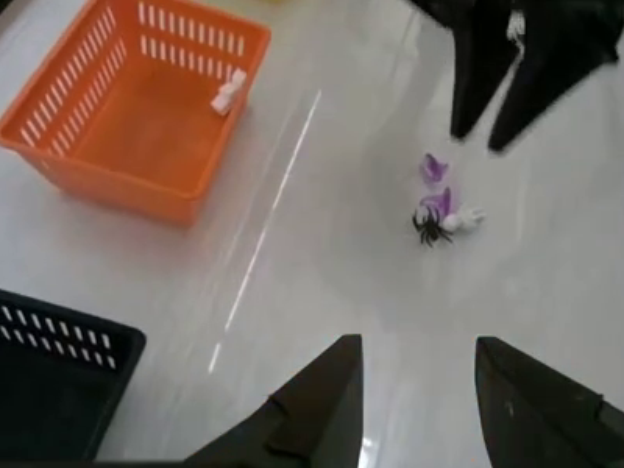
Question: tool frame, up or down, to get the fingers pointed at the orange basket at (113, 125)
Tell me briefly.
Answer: You'd move up.

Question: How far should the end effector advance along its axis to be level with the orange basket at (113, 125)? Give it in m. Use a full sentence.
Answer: Only counting the approach direction, the orange basket at (113, 125) is forward of the fingertip plane by 0.263 metres.

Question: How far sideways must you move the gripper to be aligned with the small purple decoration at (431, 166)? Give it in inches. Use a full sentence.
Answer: The sideways correction needed to align the end effector with the small purple decoration at (431, 166) is 1.3 inches right.

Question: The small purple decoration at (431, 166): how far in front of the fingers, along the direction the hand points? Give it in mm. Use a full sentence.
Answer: Along where the gripper points, the separation between its tips and the small purple decoration at (431, 166) is 310 millimetres.

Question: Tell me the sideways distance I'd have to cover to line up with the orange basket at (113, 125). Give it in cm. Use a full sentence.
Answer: The left/right displacement of the orange basket at (113, 125) relative to the tool tip is 19.2 centimetres left.

